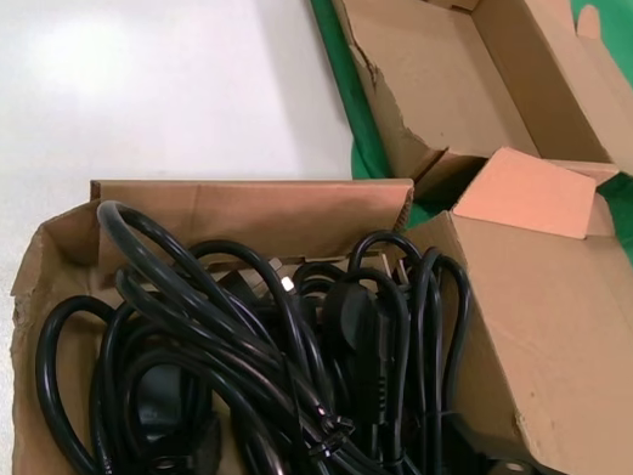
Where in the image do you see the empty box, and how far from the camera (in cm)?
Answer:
<431, 61>, 43.6 cm
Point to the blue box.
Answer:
The camera can't see the blue box from here.
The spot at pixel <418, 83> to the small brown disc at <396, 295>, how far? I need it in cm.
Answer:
I don't see the small brown disc anywhere in the frame.
